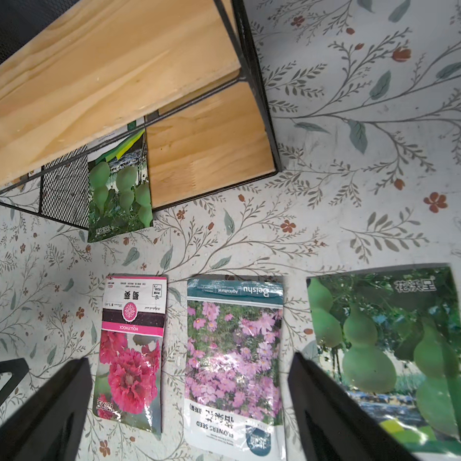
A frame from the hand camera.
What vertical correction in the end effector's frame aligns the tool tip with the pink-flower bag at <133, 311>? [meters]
0.169 m down
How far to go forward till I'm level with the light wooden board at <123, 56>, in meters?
0.182 m
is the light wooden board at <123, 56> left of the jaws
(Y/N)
Y
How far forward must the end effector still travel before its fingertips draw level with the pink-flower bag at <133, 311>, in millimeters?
207 mm
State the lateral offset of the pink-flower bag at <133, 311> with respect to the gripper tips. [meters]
0.084 m left
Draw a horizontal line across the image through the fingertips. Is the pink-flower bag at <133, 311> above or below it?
above
